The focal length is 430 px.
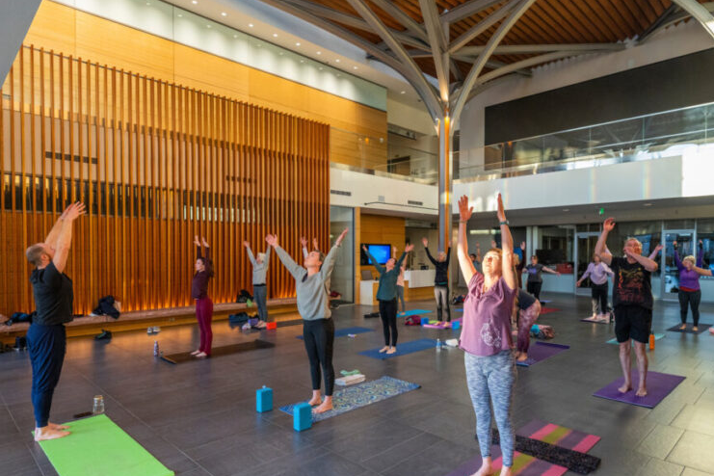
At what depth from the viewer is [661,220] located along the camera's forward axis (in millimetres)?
14110

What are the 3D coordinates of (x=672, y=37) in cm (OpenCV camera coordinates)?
(1076, -681, 1469)

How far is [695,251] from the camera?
44.1ft

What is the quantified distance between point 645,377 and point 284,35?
14.1 meters

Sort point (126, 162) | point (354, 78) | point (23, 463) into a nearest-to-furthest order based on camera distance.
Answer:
point (23, 463) < point (126, 162) < point (354, 78)

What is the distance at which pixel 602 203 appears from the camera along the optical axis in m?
12.1

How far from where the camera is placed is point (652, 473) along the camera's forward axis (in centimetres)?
309

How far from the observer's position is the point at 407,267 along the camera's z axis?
17.7 meters

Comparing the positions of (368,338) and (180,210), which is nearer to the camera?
(368,338)

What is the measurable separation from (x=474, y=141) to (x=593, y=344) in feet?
49.1

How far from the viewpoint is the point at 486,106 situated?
66.5 feet

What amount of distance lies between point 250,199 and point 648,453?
10.9 m

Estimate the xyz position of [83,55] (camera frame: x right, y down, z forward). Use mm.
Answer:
(-7011, -4655, 11549)

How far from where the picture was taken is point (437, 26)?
12987 mm

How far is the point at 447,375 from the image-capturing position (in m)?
5.81

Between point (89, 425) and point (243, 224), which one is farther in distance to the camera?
point (243, 224)

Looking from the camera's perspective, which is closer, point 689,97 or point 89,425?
point 89,425

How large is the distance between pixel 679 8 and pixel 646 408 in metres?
14.8

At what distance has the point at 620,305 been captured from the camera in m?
4.83

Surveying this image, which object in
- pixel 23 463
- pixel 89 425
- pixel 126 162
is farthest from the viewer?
pixel 126 162

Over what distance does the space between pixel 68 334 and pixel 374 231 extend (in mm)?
10915

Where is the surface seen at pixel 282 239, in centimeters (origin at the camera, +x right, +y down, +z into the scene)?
(-220, 8, 1293)

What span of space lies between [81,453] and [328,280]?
2.65 m
